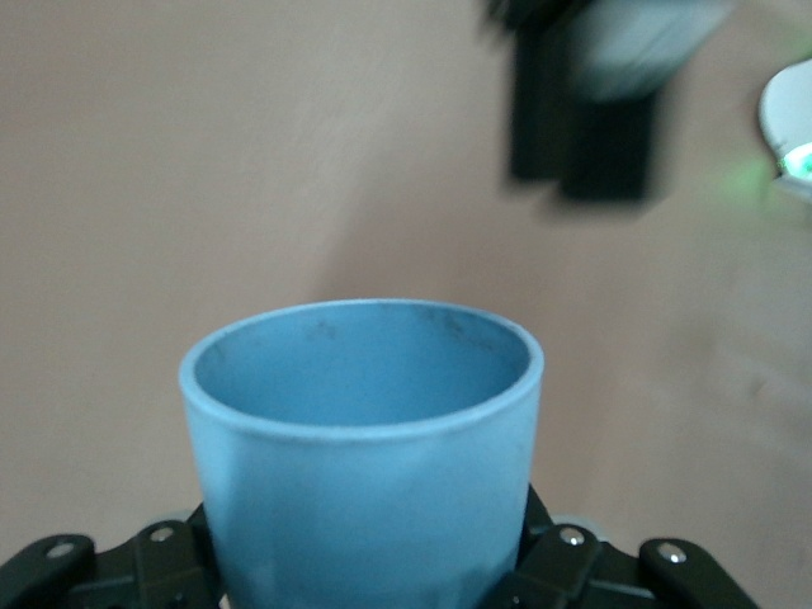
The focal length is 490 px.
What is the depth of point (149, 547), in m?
0.104
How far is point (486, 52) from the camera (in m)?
0.599
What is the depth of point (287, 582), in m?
0.088
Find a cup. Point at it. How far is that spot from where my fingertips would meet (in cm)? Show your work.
Where the fingertips would meet: at (379, 495), depth ~ 16.4 cm
Cup: at (362, 430), depth ~ 7.8 cm
Ahead = object depth - fingertip depth = 7.8 - 16.4 = -8.6 cm
Right of the fingertips ~ 0.3 cm
Down from the fingertips ~ -4.3 cm
Straight-line distance = sqrt(ahead**2 + right**2 + down**2) = sqrt((-8.6)**2 + 0.3**2 + (-4.3)**2) = 9.6 cm
